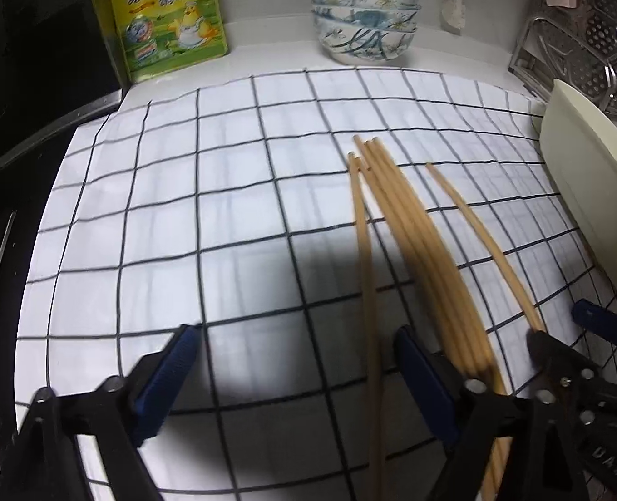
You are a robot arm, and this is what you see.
<question>I need to know: is point column 248, row 381 nearer the camera than point column 326, row 260 is?</question>
<answer>yes</answer>
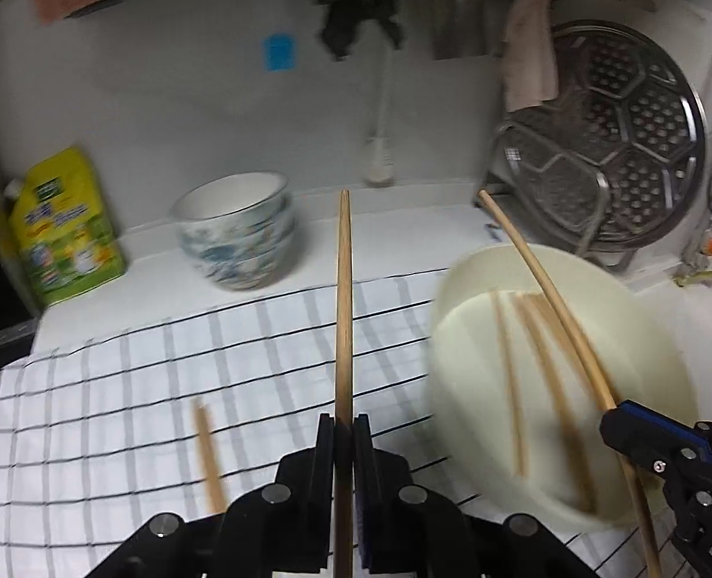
<question>I need to know: is point column 148, row 395 nearer the camera than point column 578, row 123 is?</question>
<answer>yes</answer>
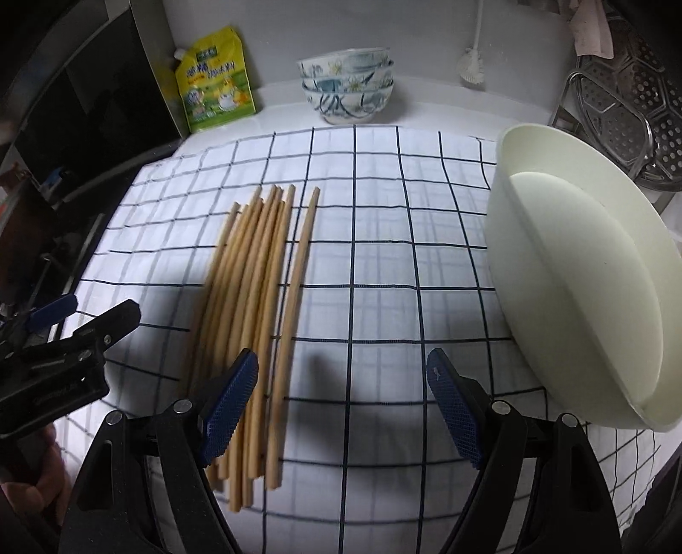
<question>I need to know: is point column 401, row 424 nearer the camera than point column 426, row 160 is?</question>
<answer>yes</answer>
